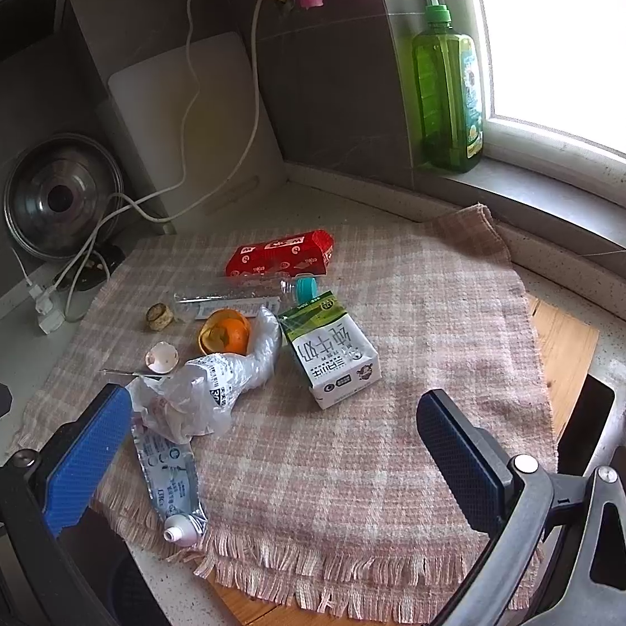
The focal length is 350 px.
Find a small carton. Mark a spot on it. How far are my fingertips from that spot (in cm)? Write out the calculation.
Where the fingertips would meet: pixel (274, 380), depth ~ 12.9 cm
Small carton: pixel (335, 353), depth ~ 30.5 cm
Forward = object depth - fingertip depth = 30.5 - 12.9 = 17.6 cm
Right of the fingertips ~ 5.6 cm
Down from the fingertips ~ 2.5 cm
Straight-line distance = sqrt(forward**2 + right**2 + down**2) = sqrt(17.6**2 + 5.6**2 + 2.5**2) = 18.6 cm
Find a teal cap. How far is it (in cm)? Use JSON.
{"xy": [307, 288], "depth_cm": 40.7}
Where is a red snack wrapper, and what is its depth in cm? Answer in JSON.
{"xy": [307, 252], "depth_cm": 43.0}
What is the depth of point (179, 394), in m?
0.260
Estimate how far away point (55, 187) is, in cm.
64.5
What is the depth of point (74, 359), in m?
0.479
